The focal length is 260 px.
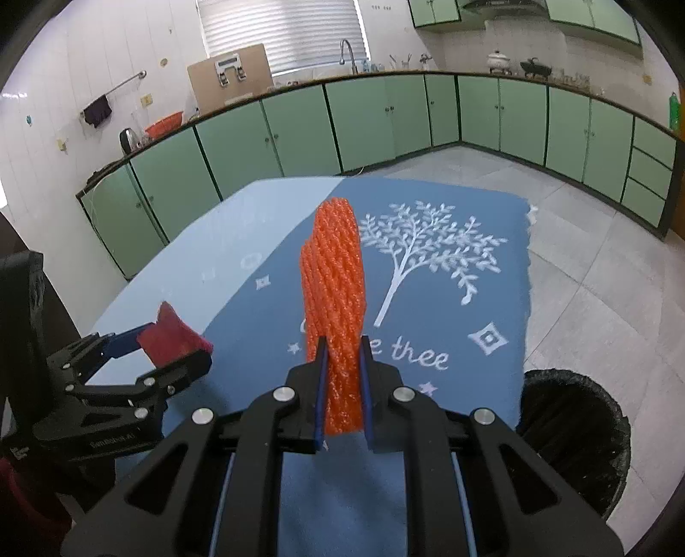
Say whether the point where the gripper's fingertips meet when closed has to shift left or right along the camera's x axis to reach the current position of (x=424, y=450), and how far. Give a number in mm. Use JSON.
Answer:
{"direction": "right", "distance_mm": 19}

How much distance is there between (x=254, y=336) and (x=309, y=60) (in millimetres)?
2312

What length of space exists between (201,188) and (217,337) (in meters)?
1.472

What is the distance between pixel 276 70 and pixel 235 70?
0.475 m

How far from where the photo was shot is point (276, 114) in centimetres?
135.2

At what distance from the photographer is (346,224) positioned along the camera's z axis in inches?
5.67

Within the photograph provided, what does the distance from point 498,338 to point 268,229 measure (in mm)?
340

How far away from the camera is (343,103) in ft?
4.884

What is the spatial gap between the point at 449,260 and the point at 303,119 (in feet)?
5.269

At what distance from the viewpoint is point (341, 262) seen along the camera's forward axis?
13.0 cm

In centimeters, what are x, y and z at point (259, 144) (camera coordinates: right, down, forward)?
(-52.6, -84.4, 141.4)

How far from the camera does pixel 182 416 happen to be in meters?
0.176

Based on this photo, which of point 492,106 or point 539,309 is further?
point 492,106

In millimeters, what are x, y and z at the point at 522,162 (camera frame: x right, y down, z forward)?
(1494, -991, 1655)

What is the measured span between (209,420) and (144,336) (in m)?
0.167

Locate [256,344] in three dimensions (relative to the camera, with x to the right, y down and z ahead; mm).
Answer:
(-80, 59, 227)

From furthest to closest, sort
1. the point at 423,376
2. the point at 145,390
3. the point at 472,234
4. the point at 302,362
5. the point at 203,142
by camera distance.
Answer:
the point at 203,142
the point at 472,234
the point at 302,362
the point at 423,376
the point at 145,390

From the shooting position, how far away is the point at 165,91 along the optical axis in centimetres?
118.9

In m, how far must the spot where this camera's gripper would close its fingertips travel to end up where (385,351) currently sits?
0.079

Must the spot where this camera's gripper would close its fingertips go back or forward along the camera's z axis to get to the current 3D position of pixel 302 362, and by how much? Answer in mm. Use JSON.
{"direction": "forward", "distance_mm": 76}

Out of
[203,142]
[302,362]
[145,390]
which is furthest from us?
[203,142]

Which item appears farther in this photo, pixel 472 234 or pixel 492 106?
pixel 492 106

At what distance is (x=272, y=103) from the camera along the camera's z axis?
1298mm

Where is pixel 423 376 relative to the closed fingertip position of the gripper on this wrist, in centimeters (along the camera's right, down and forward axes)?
(5.7, 3.3, 4.5)

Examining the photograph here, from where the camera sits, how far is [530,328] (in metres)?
0.686

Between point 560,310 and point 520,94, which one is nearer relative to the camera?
point 560,310

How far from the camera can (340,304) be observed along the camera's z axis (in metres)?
0.120
